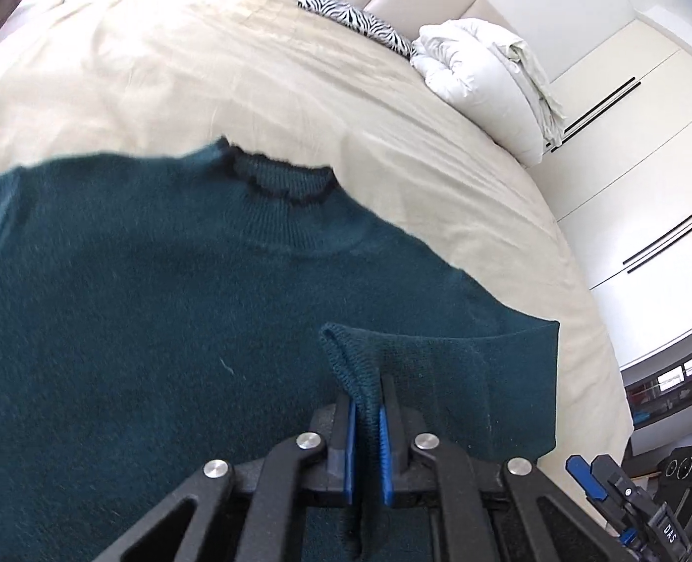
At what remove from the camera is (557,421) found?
0.297 m

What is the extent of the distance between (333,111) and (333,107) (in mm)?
16

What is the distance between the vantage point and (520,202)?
0.694m

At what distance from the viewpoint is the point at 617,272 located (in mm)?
1198

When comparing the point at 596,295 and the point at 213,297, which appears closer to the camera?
the point at 213,297

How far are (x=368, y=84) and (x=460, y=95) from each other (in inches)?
20.90

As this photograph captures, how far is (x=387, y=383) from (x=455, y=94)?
107.6 centimetres

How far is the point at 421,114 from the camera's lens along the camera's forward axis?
23.97 inches

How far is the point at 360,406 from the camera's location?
0.100m

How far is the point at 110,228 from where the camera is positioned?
0.416 ft

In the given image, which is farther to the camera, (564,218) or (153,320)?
(564,218)

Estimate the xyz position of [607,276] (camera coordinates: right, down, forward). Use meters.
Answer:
(1.481, -0.059, 1.257)

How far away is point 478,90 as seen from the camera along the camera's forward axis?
821 mm

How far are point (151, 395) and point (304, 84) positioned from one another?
407 mm

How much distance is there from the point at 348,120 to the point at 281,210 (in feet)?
0.736

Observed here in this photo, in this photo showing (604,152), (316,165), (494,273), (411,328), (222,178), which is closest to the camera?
(222,178)

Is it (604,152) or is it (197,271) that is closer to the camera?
(197,271)

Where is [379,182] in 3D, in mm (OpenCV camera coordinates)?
(35, -105, 310)

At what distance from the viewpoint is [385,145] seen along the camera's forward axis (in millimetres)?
372

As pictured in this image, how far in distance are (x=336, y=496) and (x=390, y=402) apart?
0.042m

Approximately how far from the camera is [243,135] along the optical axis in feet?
0.759

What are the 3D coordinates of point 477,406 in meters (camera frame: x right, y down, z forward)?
(0.082, 0.078, 0.165)

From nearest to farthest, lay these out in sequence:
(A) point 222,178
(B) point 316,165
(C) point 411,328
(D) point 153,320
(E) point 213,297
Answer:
(D) point 153,320 → (E) point 213,297 → (A) point 222,178 → (C) point 411,328 → (B) point 316,165
